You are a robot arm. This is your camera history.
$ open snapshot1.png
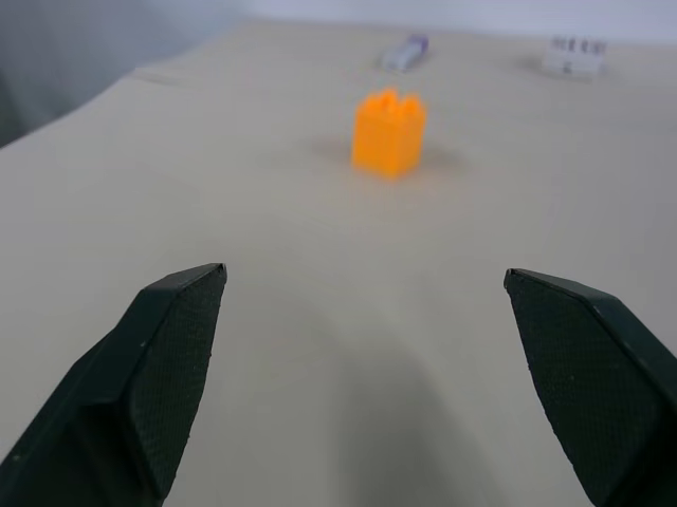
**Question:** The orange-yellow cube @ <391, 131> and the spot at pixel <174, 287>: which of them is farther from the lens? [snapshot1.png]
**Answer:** orange-yellow cube @ <391, 131>

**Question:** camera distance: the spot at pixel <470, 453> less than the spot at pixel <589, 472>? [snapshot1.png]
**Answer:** No

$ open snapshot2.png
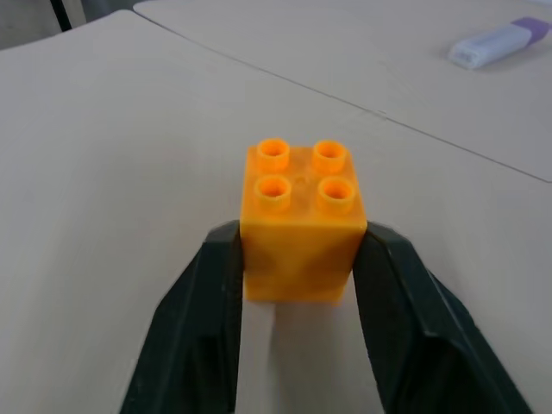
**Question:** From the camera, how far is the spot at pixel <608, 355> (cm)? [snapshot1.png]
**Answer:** 6.6

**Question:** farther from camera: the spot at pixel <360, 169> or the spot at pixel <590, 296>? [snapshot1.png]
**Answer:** spot at pixel <360, 169>

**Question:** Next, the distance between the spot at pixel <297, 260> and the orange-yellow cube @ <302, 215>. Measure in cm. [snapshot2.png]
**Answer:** 1.5

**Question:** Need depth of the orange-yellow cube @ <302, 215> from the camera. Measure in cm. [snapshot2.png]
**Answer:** 8.3

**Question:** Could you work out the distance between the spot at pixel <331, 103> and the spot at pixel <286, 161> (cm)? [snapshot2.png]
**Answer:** 11.5

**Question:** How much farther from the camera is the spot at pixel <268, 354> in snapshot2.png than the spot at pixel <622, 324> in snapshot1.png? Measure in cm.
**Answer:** 2.2

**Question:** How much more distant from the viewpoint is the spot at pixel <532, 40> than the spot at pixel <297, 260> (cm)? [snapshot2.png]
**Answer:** 18.0

